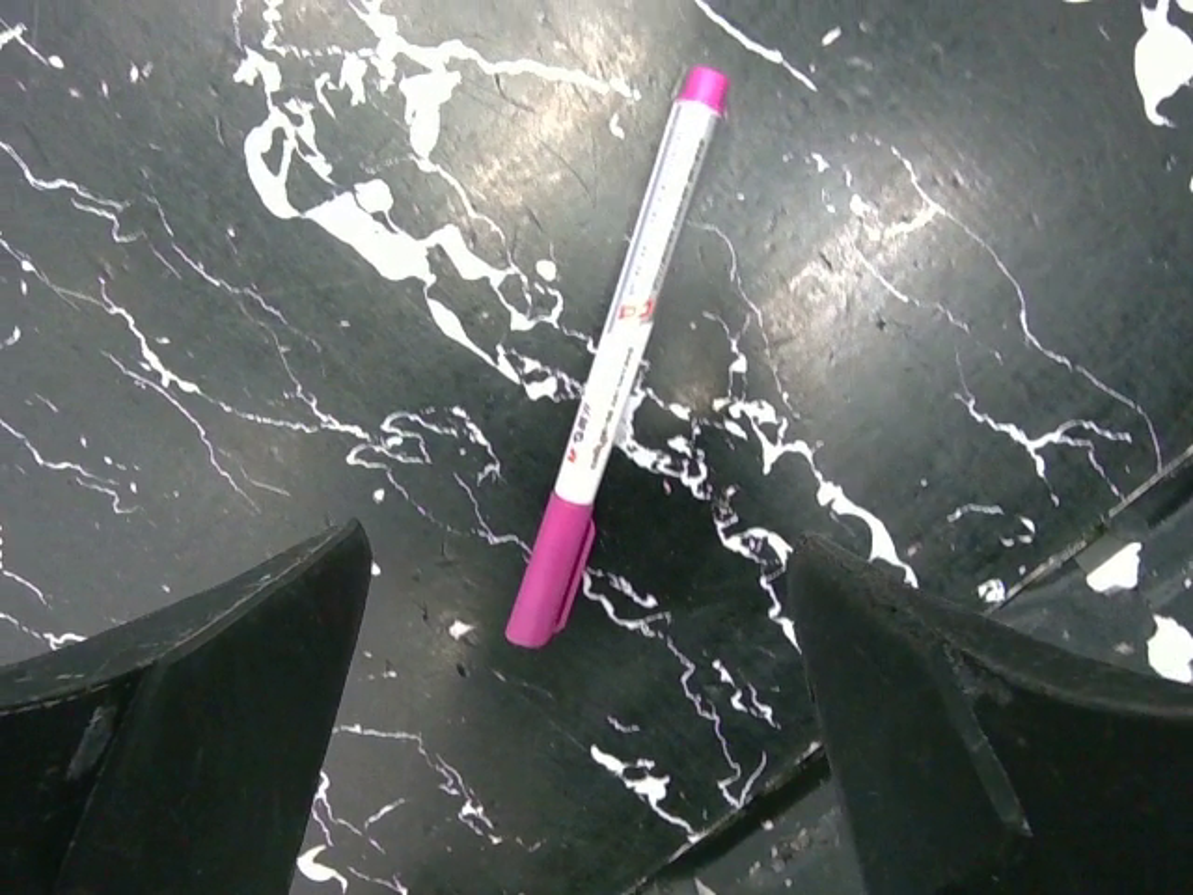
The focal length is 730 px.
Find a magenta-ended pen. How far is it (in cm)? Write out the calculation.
Position in the image: (556, 564)
Opposite edges: (531, 645), (714, 69)
Size in the image = √((714 - 531)² + (645 - 69)²) = 604 px
Actual size ≈ 14.0 cm
Depth = focal length × actual size / size in the image = 730 × 14.0 / 604 = 16.9 cm
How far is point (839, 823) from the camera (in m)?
0.213
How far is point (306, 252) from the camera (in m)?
0.173
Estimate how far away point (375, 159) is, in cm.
16.7
